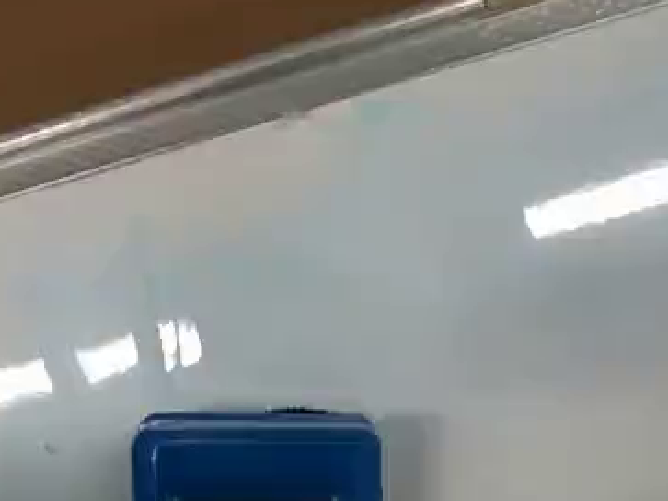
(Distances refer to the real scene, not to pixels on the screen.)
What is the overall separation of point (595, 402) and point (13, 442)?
0.143 meters

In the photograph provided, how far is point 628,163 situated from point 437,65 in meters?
0.050

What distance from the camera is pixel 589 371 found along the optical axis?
6.48 inches

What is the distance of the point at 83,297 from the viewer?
0.586 ft

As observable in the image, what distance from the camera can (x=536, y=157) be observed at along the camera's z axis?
172 millimetres

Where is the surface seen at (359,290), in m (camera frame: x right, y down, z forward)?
(0.006, 0.010, 0.172)

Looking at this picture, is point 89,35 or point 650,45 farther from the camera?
point 89,35

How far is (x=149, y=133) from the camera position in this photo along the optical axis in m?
0.181

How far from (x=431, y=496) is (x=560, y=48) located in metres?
0.110

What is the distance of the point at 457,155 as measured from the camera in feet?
0.569

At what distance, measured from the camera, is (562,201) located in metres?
0.170

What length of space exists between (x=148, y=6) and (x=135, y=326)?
89 mm

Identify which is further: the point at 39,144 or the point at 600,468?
the point at 39,144

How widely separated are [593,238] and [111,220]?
11.7 cm

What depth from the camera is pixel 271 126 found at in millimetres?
179

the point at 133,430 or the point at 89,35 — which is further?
the point at 89,35

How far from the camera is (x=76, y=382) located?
0.578 ft

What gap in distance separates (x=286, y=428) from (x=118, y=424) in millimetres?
58

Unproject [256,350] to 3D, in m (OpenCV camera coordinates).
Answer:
(-0.019, 0.025, 0.173)

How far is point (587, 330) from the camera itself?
16.6cm

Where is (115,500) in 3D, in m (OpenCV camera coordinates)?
(-0.055, 0.062, 0.172)
